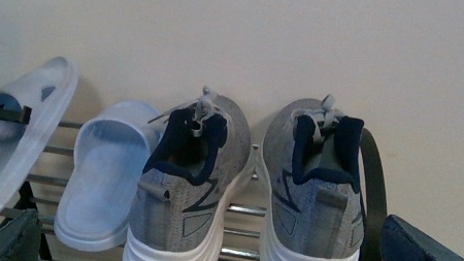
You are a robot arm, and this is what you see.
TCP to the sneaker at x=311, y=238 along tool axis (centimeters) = 14.9
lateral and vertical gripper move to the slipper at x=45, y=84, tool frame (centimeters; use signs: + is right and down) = (-15.7, +11.3)
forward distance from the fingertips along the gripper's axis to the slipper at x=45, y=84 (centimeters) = 34.9
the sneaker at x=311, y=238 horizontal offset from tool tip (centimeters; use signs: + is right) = +9.2
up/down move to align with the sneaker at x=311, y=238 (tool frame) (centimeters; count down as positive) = +15.1
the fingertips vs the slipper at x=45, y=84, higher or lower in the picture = lower
